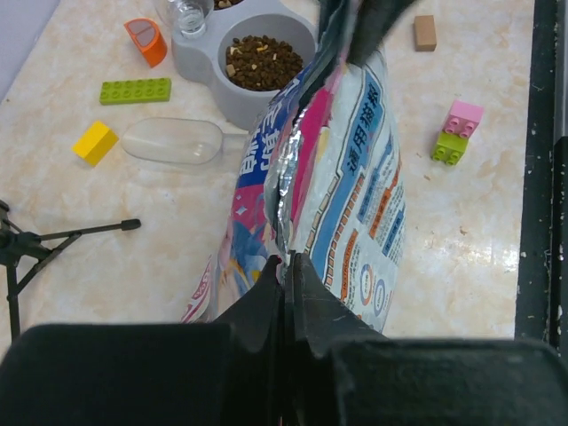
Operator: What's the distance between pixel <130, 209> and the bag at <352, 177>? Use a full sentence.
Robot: The actual distance between pixel <130, 209> and the bag at <352, 177> is close to 14.3 inches.
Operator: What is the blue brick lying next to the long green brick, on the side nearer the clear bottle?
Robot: That brick is yellow, not blue.
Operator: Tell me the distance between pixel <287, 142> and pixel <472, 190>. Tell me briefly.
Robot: The Euclidean distance from pixel <287, 142> to pixel <472, 190> measures 14.8 inches.
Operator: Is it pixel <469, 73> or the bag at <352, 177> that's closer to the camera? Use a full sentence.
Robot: Measured from the camera, the closer of pixel <469, 73> and the bag at <352, 177> is the bag at <352, 177>.
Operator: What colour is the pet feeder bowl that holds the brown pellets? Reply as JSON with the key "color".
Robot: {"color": "grey"}
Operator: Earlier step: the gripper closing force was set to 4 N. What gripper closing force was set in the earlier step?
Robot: The gripper closing force was set to 4 N.
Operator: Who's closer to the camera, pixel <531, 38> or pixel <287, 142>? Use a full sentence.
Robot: Between pixel <531, 38> and pixel <287, 142>, the lens is nearest to pixel <287, 142>.
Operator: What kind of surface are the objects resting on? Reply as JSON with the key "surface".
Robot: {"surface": "light, marble-patterned surface"}
